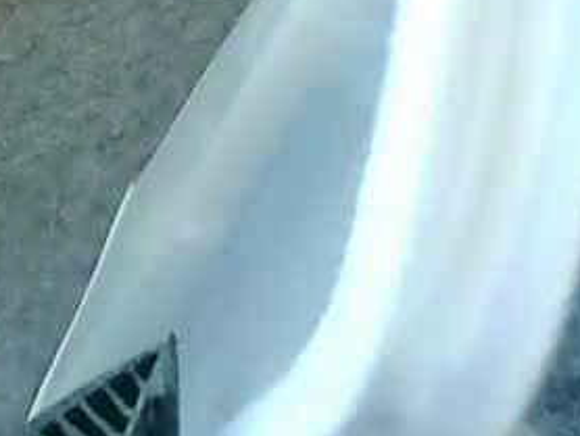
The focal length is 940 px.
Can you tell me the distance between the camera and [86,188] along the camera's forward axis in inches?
13.08

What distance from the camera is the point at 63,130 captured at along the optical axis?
0.354 meters

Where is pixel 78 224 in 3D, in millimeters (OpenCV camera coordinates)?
(-74, 2, 323)

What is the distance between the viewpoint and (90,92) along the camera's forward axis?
14.26 inches

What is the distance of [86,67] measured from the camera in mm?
372

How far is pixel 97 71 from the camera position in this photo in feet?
1.209

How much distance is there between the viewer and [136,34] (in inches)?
14.75

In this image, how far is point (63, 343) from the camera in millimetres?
294

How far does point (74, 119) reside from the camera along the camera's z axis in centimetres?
35.6
